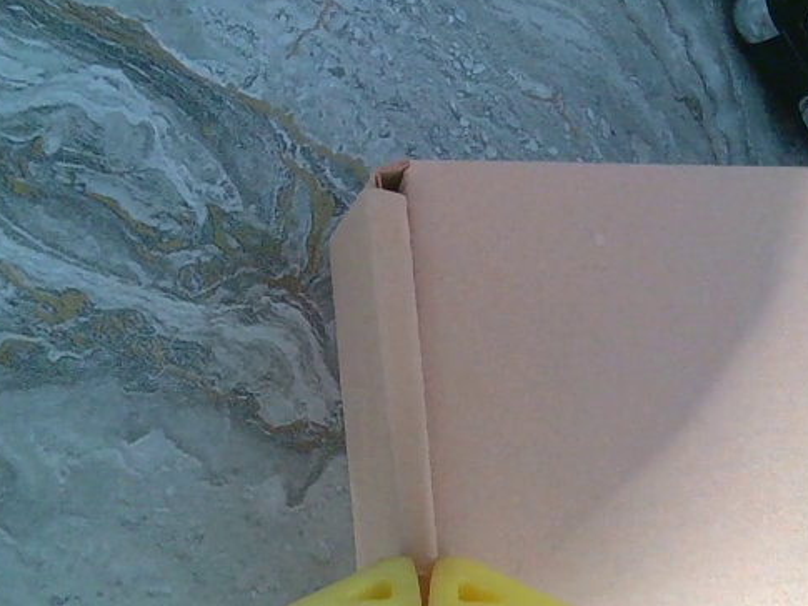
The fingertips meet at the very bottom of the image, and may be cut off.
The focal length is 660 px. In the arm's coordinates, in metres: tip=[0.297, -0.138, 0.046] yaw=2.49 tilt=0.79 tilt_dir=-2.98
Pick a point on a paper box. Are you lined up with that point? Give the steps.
Paper box: at (642, 387)
Spot straight below the gripper: (311, 556)
Offset right in the picture ≈ 0.041 m
Offset up in the picture ≈ 0.031 m
Picture right, in the arm's axes = (cos(yaw), sin(yaw)) = (cos(2.49), sin(2.49)) = (-0.795, 0.606)
Picture up, in the arm's axes = (-sin(yaw), cos(yaw)) = (-0.606, -0.795)
Move = offset right × picture right + offset up × picture up = 0.041 × (-0.795, 0.606) + 0.031 × (-0.606, -0.795) = (-0.051, 0.000) m
Goal = tip + move = (0.297, -0.138) + (-0.051, 0.000) = (0.246, -0.138) m
Distance to move = √((-0.051)² + 0.000²) = 0.051 m
Lined up (within 0.02 m)? 0.051 ≥ 0.02, so no
